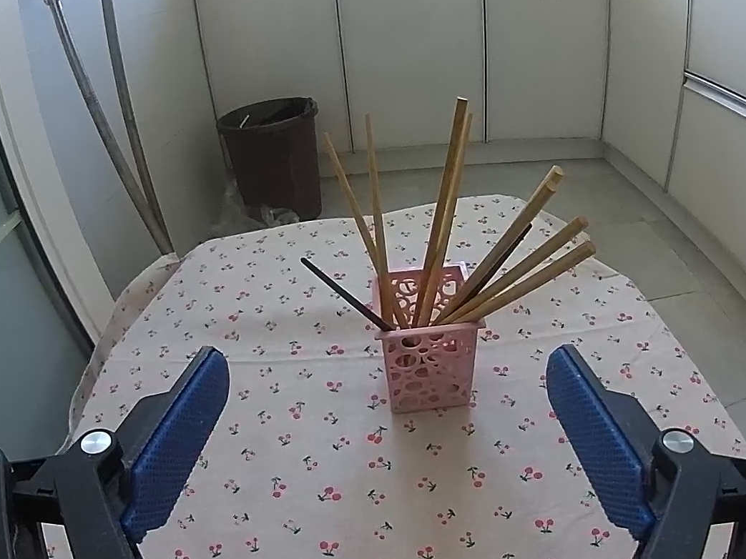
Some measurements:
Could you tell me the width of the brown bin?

Approximately 22.1 centimeters

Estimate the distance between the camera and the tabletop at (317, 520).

Approximately 27.0 centimeters

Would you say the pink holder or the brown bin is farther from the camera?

The brown bin

